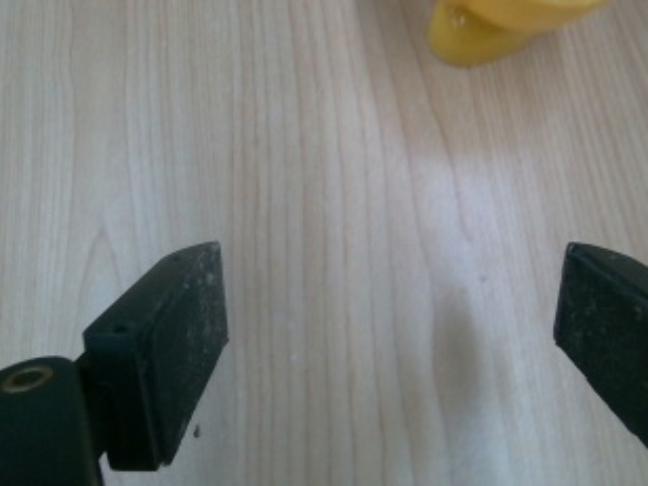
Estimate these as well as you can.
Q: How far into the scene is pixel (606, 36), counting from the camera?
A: 166 mm
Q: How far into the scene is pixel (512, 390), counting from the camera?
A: 143 mm
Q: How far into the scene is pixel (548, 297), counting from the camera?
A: 148 mm
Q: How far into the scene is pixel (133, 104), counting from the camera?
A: 178 mm
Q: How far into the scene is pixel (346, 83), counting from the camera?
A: 171 mm
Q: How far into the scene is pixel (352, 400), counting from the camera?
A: 147 mm
